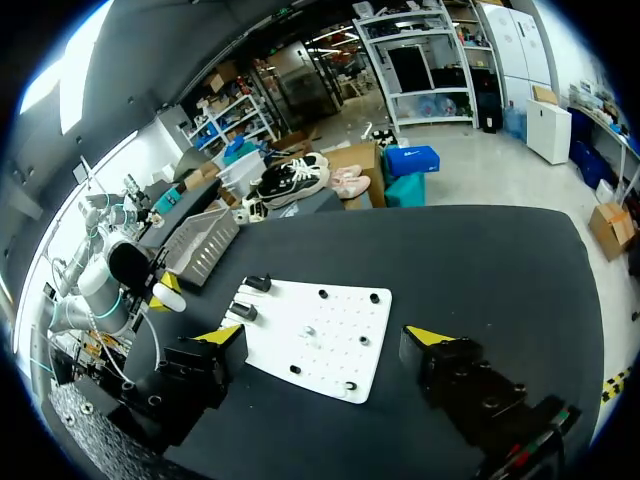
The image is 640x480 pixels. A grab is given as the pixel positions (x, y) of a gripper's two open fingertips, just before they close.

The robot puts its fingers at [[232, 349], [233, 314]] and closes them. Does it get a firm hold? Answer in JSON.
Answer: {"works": false, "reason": "finger_hits_object"}

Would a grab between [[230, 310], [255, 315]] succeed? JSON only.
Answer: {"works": false, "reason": "finger_hits_object"}

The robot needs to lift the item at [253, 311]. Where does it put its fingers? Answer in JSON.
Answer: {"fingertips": [[239, 329], [254, 298]]}

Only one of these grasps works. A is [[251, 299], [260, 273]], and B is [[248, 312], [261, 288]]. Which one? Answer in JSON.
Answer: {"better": "A", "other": "finger_hits_object"}

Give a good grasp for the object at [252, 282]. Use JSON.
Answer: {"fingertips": [[255, 301], [267, 272]]}

